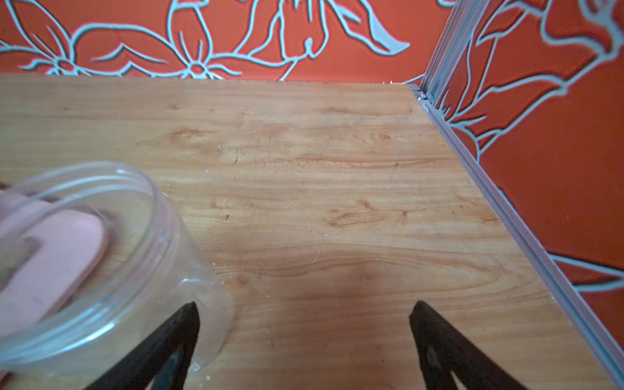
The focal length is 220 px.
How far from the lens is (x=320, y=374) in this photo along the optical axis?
145 millimetres

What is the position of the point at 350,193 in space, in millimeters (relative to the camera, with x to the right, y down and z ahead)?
(50, 3, 244)

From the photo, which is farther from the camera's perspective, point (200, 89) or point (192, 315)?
point (200, 89)

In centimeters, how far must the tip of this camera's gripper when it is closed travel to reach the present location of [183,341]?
4.9

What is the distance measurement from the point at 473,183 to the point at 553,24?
18.5 cm

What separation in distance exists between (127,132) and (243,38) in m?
0.247

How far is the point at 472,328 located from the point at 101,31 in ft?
2.089

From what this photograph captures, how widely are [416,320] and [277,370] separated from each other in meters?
0.102

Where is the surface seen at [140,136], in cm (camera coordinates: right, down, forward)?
(-21.8, -6.7, 28.9)

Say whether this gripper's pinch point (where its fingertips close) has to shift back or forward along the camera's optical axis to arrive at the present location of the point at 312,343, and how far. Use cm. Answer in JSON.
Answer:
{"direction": "forward", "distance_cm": 6.0}

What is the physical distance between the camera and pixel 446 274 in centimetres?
19.2

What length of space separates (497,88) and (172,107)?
1.585 ft

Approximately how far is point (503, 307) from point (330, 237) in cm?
14.8

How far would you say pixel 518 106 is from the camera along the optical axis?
0.286 m

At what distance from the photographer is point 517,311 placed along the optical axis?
17.6cm

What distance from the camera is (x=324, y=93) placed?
0.384 metres

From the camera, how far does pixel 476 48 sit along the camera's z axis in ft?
1.140

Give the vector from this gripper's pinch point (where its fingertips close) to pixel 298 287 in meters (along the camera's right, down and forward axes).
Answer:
(-0.006, 0.024, 0.084)

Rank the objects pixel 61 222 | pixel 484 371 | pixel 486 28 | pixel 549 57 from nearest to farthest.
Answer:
pixel 484 371 < pixel 61 222 < pixel 549 57 < pixel 486 28

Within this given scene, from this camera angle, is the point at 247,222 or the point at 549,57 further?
the point at 549,57

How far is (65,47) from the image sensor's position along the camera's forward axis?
39.1 cm

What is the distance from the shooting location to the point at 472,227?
224mm

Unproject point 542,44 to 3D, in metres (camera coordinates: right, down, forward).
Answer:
(0.279, -0.160, 0.256)

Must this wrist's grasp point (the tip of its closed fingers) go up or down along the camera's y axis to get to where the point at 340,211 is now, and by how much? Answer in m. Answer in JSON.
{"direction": "up", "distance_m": 0.030}

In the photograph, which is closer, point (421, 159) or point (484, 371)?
point (484, 371)

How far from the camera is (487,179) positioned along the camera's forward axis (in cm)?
33.0

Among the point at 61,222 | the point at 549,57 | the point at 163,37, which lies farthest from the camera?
the point at 163,37
